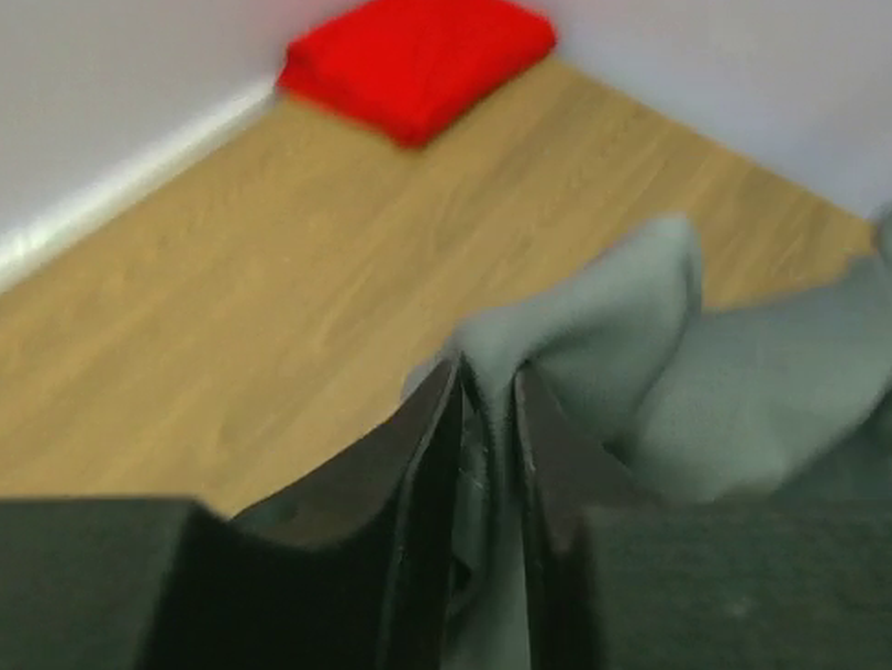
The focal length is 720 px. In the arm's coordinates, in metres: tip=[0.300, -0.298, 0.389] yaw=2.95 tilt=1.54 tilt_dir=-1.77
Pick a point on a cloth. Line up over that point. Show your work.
Cloth: pixel (749, 369)
Where the gripper would land: (484, 376)
Gap right in the image: about 0.063 m
Gap up in the image: about 0.011 m
Image right, in the arm's axes = (cos(yaw), sin(yaw)) = (cos(2.95), sin(2.95)) = (-0.982, 0.190)
Image up, in the arm's axes = (-sin(yaw), cos(yaw)) = (-0.190, -0.982)
Move = gap right * image right + gap up * image up = 0.063 * (-0.982, 0.190) + 0.011 * (-0.190, -0.982) = (-0.064, 0.001) m
New position = tip + move = (0.300, -0.298) + (-0.064, 0.001) = (0.236, -0.297) m
Distance to move = sqrt((-0.064)^2 + 0.001^2) = 0.064 m
Lined up already (within 0.02 m)? 0.064 >= 0.02, so no
